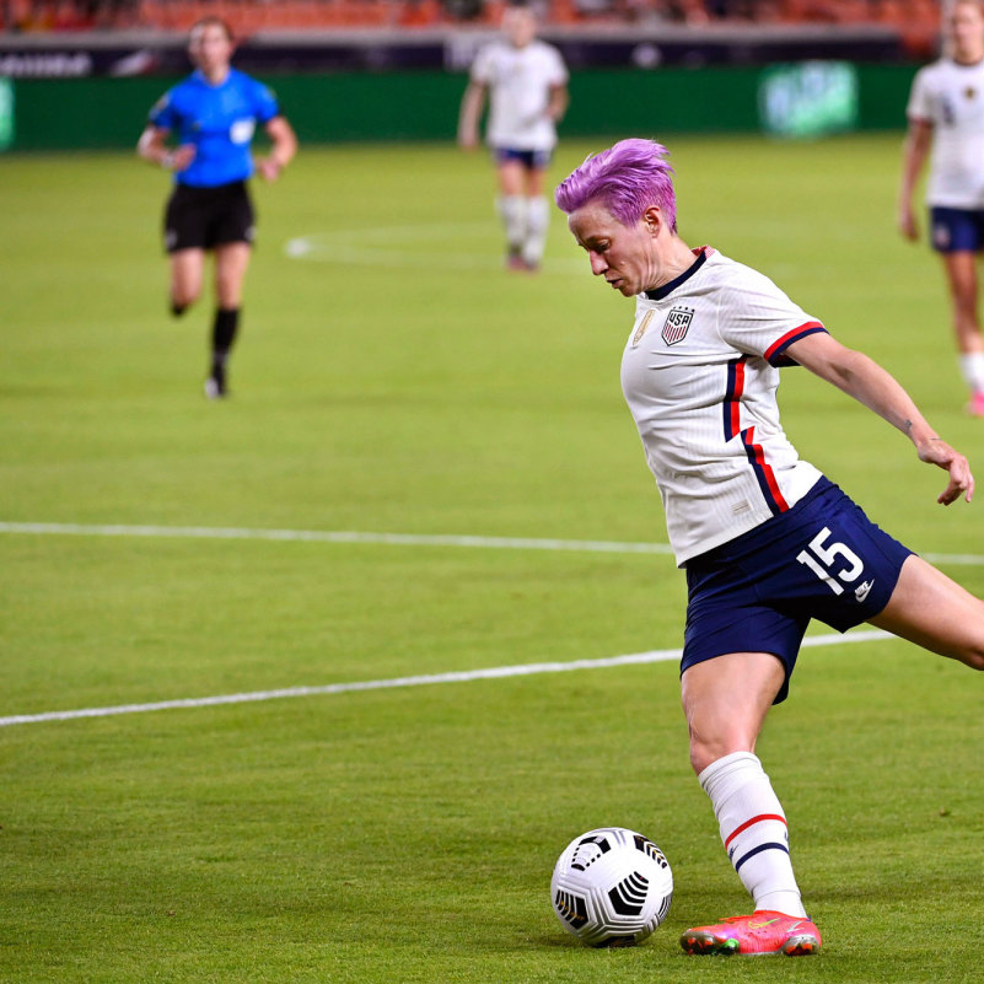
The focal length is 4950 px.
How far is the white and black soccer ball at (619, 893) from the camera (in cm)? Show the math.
Edge pixels: (550, 887), (673, 887)
Real size: about 29.9 cm
Size in the image = 673 - 550 = 123 px
Depth = focal length * real size / size in the image = 4950 * 29.9 / 123 = 1203.3 cm
